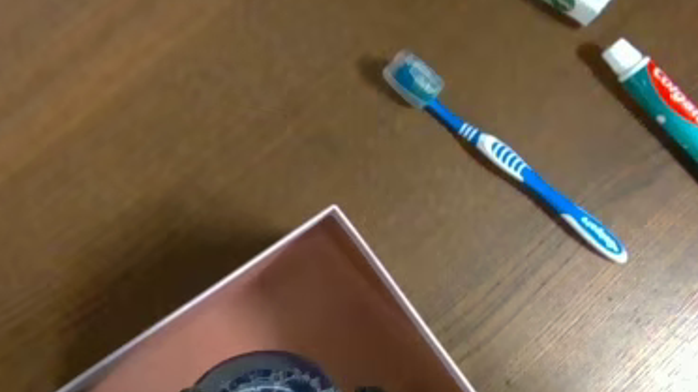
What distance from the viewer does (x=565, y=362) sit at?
0.38m

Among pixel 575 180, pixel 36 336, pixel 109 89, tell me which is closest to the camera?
pixel 36 336

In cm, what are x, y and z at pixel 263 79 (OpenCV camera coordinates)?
(-5.7, -7.7, 40.0)

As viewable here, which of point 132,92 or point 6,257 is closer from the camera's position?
point 6,257

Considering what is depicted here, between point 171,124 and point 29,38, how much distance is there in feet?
0.38

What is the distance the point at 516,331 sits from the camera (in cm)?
38.2

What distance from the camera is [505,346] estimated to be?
1.243 ft

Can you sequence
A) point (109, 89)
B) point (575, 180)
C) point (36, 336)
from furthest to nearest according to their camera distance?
point (575, 180) → point (109, 89) → point (36, 336)

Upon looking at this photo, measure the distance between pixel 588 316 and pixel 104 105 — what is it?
0.33m

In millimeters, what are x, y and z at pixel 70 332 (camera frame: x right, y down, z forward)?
(-165, 81, 346)

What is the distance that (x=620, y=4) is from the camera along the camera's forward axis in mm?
446

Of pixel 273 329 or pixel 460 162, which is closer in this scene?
pixel 273 329

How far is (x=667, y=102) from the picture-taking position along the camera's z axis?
1.344ft

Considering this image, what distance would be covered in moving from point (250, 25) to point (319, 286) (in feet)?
0.59

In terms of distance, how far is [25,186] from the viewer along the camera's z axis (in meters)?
0.36

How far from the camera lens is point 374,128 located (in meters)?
0.40

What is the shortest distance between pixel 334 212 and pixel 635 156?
0.23 meters

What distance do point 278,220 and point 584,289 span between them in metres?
0.20

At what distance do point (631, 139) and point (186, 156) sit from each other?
292 mm

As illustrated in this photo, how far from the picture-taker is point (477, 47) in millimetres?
424

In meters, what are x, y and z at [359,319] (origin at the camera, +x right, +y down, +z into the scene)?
(0.005, 0.075, 0.370)

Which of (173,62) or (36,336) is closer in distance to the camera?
(36,336)

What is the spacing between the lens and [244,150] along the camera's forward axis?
0.39 meters
